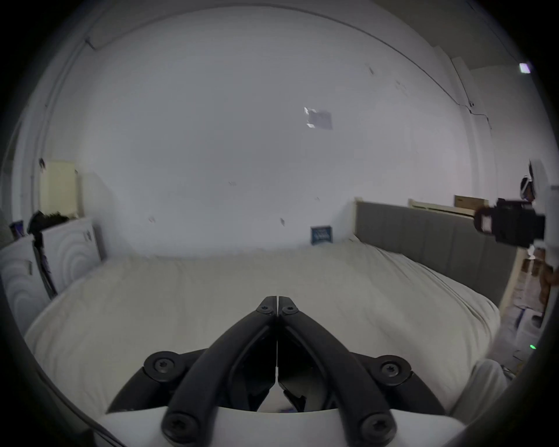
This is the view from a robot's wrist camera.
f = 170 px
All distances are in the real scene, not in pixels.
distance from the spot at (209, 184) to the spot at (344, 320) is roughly 42.2 inches
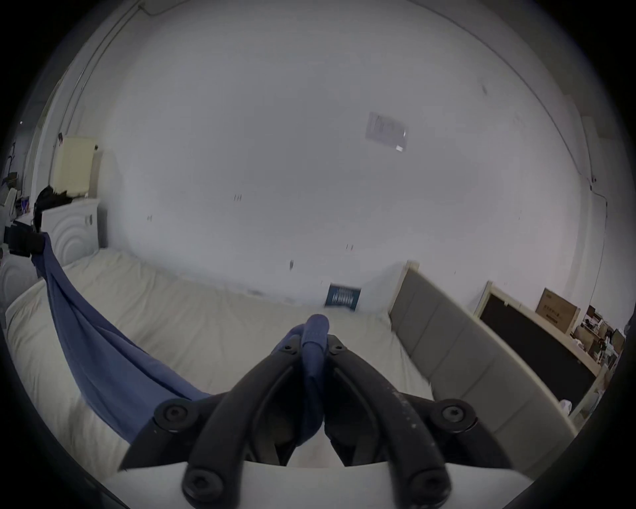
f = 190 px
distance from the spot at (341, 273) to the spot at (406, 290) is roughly 14.0 inches
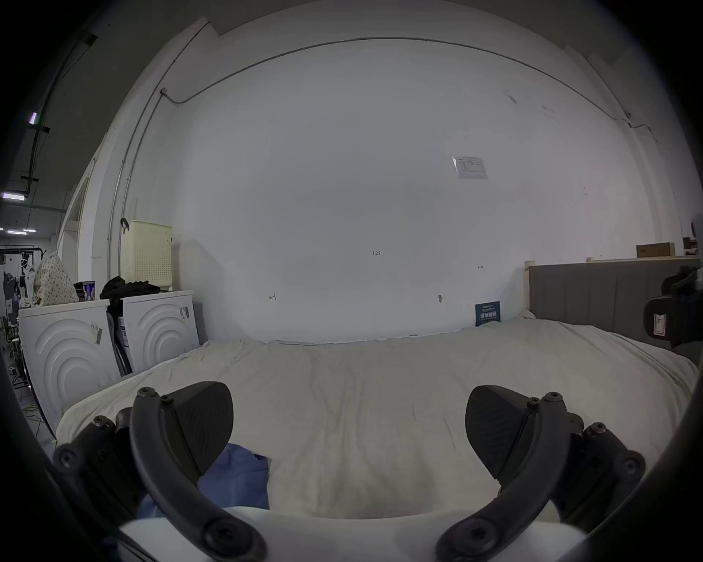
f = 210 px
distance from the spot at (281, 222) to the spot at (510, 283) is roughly 57.9 inches
